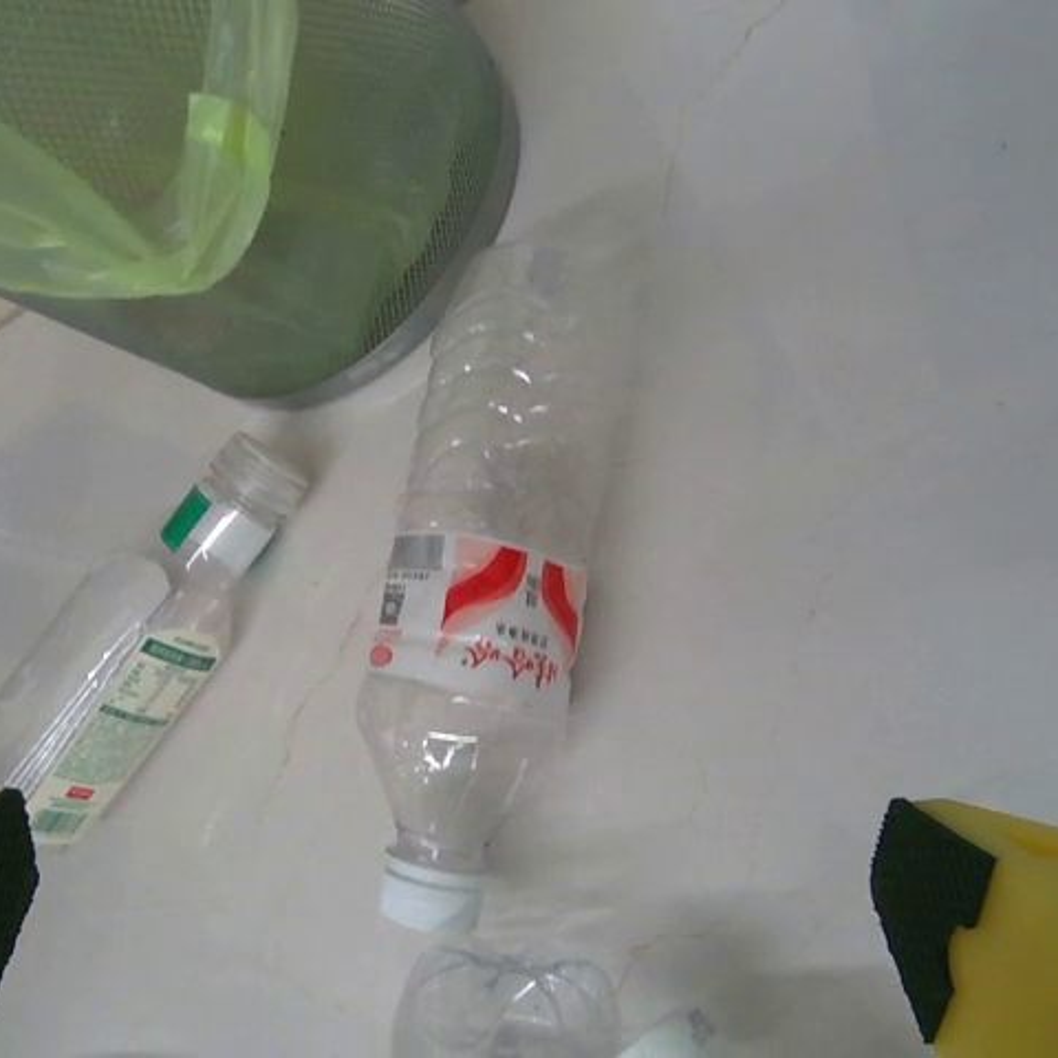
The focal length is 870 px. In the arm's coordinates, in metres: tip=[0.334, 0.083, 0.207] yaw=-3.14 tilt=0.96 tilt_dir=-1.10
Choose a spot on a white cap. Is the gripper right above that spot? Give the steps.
White cap: at (424, 898)
Spot straight below the gripper: (818, 847)
Gap right in the picture ≈ -0.106 m
Gap up in the picture ≈ -0.015 m
Picture right, in the arm's axes = (cos(yaw), sin(yaw)) = (cos(-3.14), sin(-3.14)) = (-1.000, -0.002)
Picture up, in the arm's axes = (-sin(yaw), cos(yaw)) = (0.002, -1.000)
Move = gap right · picture right + gap up · picture up = -0.106 · (-1.000, -0.002) + (-0.015) · (0.002, -1.000) = (0.106, 0.015) m
New position = tip + move = (0.334, 0.083) + (0.106, 0.015) = (0.440, 0.098) m
Distance to move = √(0.106² + 0.015²) = 0.107 m
Lined up (within 0.02 m)? 0.107 ≥ 0.02, so no
